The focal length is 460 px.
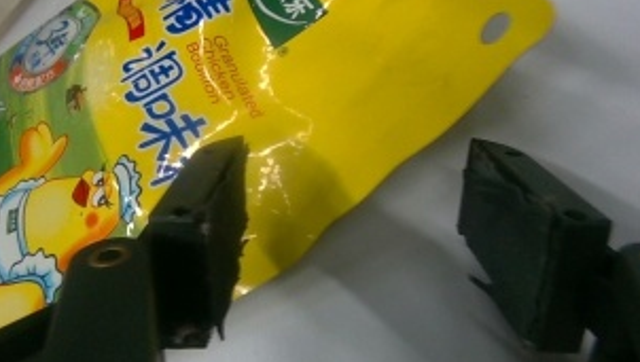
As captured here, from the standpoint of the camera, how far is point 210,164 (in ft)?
0.287

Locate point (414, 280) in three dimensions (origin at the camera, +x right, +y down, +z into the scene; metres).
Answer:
(0.022, 0.023, 0.110)

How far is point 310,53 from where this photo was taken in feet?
0.420

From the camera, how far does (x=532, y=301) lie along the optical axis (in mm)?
73

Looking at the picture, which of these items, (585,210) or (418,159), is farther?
(418,159)

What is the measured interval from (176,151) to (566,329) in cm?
9.8

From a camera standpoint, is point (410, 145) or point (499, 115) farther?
point (499, 115)

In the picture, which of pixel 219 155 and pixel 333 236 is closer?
pixel 219 155

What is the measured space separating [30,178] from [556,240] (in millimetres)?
141

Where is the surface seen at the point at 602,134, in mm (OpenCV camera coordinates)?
(64, -11, 105)

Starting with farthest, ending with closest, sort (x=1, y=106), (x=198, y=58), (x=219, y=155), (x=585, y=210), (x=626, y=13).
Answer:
(x=1, y=106), (x=198, y=58), (x=626, y=13), (x=219, y=155), (x=585, y=210)

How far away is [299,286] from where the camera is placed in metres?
0.119

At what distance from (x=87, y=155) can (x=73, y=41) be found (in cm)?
4.9

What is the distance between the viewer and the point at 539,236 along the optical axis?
7.0cm

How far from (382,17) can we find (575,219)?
0.073 m

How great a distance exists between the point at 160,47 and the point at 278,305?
0.278ft

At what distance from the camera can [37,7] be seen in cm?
20.7

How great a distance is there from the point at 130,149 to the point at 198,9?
49 mm

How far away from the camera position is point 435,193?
114 mm

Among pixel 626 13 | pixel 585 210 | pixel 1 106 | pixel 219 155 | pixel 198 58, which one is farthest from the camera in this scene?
pixel 1 106

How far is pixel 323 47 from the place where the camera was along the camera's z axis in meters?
0.127

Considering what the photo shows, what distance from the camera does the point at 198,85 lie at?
0.428 ft

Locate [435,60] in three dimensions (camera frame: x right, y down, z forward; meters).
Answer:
(0.025, -0.026, 0.098)
